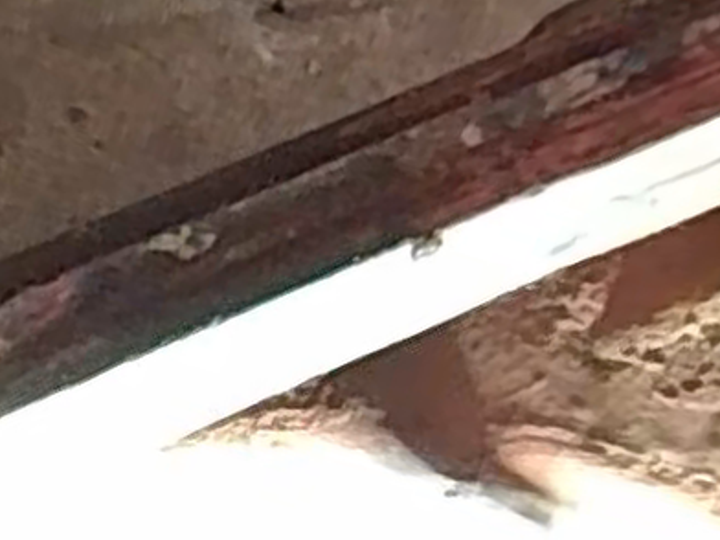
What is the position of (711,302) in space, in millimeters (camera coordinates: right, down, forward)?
(141, 13, 566)

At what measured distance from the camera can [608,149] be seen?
31.3 centimetres

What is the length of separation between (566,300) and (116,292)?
30.6 cm

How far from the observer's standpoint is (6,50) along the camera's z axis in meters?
1.606

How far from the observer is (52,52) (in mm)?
1599

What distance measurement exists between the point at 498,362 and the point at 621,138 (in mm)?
257

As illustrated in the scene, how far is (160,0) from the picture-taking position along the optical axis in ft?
5.336

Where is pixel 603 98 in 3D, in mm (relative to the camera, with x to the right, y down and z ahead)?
(55, -39, 323)

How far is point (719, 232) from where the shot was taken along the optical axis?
582 mm

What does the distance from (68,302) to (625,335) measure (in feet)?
1.038

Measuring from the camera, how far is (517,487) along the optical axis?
0.546 metres

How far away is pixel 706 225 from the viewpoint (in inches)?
23.05

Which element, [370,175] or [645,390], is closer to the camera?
[370,175]

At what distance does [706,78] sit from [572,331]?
10.01 inches

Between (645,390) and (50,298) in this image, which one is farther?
(645,390)

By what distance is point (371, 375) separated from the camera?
561mm

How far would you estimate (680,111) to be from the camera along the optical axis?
31.7 centimetres

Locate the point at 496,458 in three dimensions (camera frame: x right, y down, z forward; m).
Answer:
(0.053, 0.073, 0.545)

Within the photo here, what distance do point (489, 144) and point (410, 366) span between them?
0.254 metres
